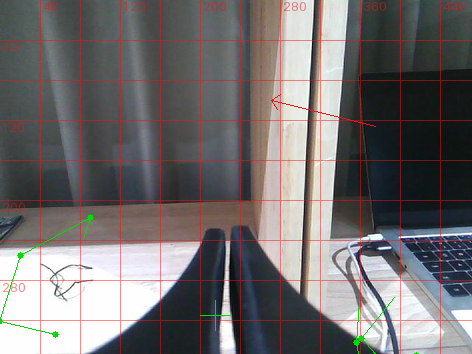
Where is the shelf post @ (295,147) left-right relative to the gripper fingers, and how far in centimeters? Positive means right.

5.0

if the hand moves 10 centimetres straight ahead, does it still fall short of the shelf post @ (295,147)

yes

